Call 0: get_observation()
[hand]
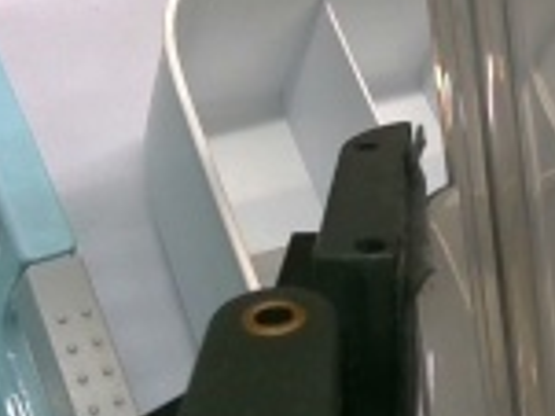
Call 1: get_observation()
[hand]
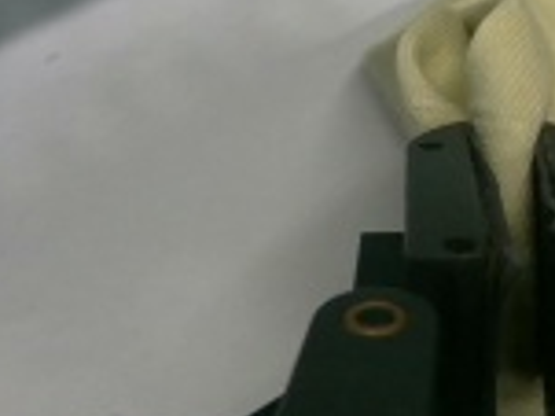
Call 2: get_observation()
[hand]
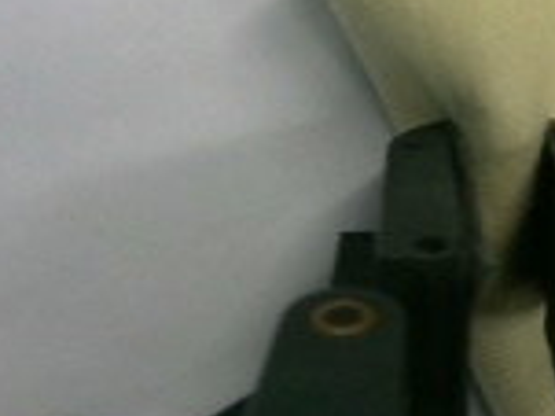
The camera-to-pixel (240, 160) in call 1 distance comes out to 0.16 metres.
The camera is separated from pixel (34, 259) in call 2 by 0.10 metres.
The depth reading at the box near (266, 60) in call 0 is 0.26 metres.
